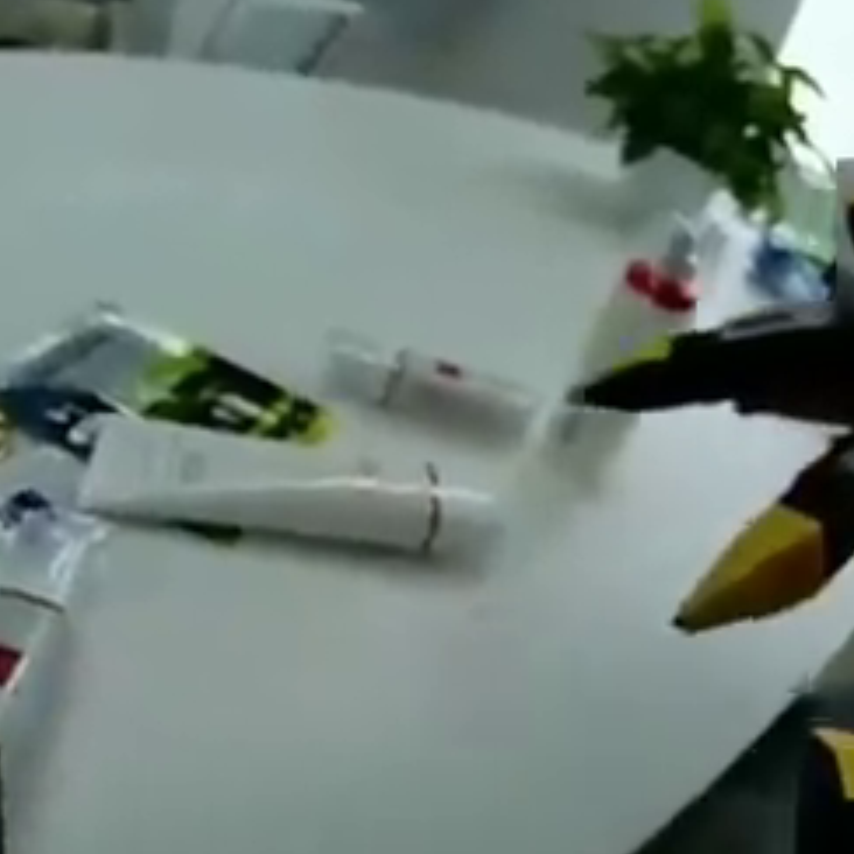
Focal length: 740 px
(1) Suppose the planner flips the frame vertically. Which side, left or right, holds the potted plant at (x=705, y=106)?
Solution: right
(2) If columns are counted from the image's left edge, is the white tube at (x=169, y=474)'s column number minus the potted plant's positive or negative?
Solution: negative
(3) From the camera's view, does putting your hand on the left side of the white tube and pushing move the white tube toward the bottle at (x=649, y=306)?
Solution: yes
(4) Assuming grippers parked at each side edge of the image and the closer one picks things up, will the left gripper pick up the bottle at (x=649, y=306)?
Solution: no
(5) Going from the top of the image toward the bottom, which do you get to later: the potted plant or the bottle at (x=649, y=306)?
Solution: the bottle
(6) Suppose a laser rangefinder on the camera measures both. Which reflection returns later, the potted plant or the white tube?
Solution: the potted plant
